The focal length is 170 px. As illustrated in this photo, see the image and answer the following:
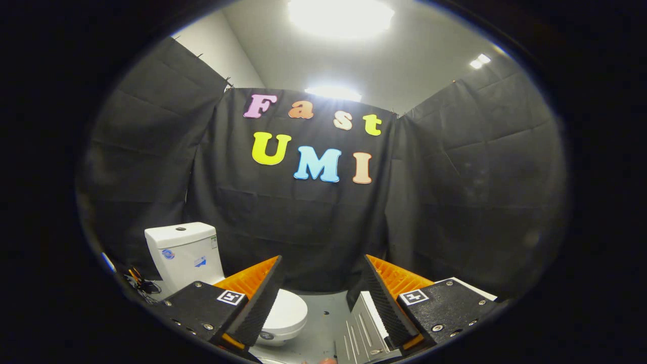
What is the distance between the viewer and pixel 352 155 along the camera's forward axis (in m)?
1.382

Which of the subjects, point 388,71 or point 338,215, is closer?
point 338,215

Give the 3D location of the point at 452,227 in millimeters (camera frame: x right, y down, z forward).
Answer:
(617, 223, 640)

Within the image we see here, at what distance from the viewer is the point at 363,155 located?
1.389 meters

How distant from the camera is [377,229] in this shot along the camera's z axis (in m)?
1.233

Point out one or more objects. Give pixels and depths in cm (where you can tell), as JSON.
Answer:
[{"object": "toilet", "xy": [184, 253]}, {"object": "black cloth wall", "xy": [313, 228], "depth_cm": 121.7}, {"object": "floor", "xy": [323, 323]}, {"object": "closed lid", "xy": [289, 311]}, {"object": "ribbed box", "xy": [361, 328]}]

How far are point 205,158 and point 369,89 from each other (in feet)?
9.925

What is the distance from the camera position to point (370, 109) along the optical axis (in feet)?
5.069

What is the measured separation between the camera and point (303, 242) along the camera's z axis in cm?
118.4

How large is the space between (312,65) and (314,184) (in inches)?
104.70

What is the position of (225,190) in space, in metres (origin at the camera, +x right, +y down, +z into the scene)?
(-0.827, 0.018, 1.141)

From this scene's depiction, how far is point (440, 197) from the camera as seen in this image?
30.79 inches

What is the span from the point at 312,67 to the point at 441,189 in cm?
305.2

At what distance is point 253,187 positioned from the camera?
3.930ft

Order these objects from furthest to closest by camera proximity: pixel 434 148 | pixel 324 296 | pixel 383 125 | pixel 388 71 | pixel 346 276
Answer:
pixel 388 71
pixel 383 125
pixel 346 276
pixel 324 296
pixel 434 148

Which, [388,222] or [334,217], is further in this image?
[334,217]

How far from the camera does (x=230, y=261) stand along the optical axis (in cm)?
105.9

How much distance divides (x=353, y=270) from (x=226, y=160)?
1.498m
